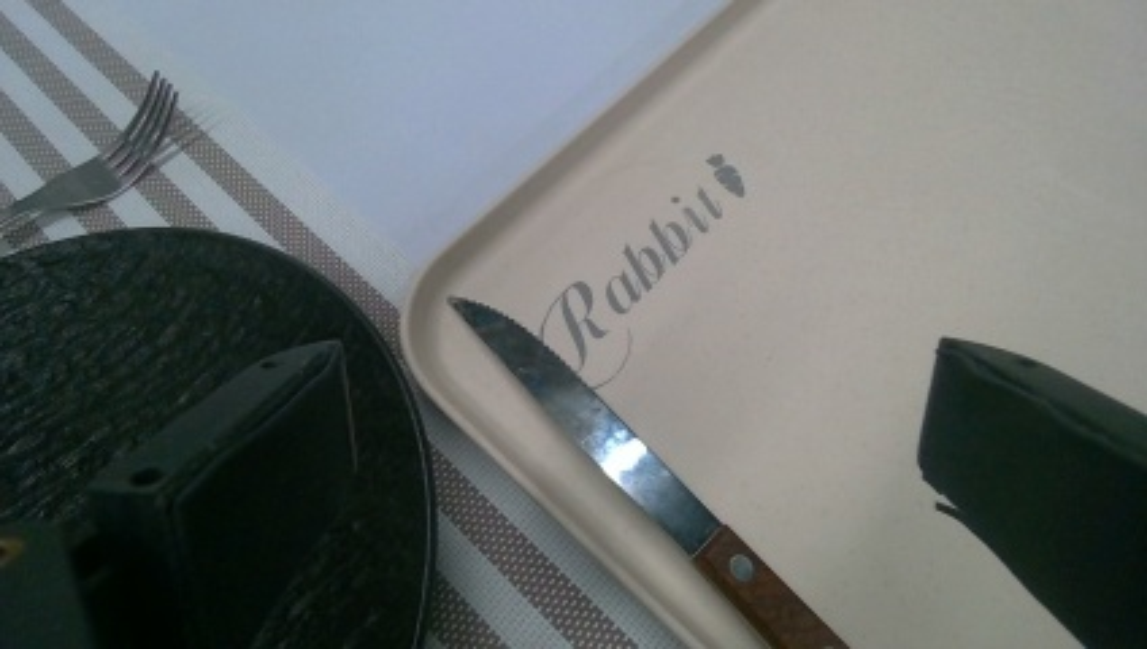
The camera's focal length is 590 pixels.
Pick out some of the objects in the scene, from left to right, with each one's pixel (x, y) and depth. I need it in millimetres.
1. striped placemat: [71, 74]; 257 mm
2. black round plate: [106, 336]; 182 mm
3. silver fork: [112, 171]; 231 mm
4. knife with wooden handle: [750, 588]; 149 mm
5. beige tray: [761, 255]; 195 mm

